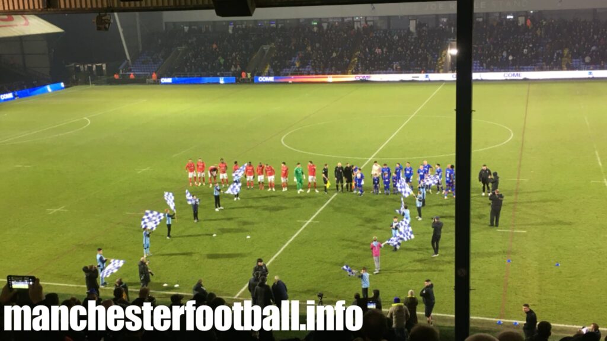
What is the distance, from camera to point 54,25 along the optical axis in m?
68.8

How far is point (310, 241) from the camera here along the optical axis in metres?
22.8

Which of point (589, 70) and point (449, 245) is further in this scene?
point (589, 70)

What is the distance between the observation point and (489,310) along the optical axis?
17.5 metres

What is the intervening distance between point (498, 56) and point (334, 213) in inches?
1987

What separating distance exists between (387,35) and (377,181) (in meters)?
52.0

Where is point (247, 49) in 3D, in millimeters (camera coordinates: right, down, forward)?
(-6260, -13513, 79000)

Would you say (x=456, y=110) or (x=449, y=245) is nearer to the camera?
(x=456, y=110)

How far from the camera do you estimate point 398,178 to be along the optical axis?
2816 centimetres

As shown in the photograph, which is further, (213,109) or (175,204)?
(213,109)

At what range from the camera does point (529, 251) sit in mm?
21156

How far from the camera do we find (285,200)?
27.9 m

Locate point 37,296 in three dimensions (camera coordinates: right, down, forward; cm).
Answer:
(-425, 201, 1130)

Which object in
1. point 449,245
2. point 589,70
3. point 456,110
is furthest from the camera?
point 589,70

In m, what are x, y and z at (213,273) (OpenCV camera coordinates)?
(-2.62, 2.97, 20.45)

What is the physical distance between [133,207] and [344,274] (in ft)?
35.8

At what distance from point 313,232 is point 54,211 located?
34.9 feet

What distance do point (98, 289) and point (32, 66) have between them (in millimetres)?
59217

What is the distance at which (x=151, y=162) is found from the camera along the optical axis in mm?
35750

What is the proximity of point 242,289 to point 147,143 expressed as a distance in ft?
76.8

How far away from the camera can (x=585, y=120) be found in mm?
42062

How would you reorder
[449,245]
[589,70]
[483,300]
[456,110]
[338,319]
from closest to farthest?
1. [338,319]
2. [456,110]
3. [483,300]
4. [449,245]
5. [589,70]

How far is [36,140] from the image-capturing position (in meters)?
42.7
